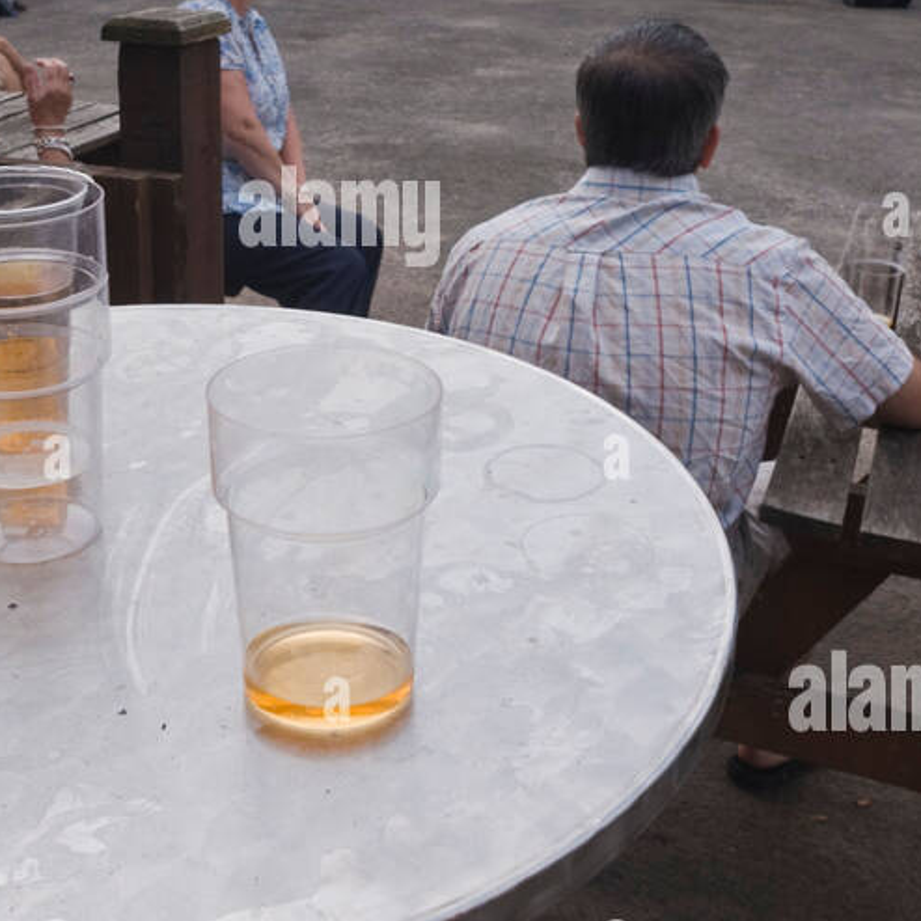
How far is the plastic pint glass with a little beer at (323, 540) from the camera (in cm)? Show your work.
Edge pixels: (323, 340), (323, 740)
Actual size ≈ 27.9 cm
Size in pixels = 740 - 340 = 400 px
Focal length ≈ 1340 px
Distance from the camera = focal length * actual size / size in pixels = 1340 * 27.9 / 400 = 93.5 cm
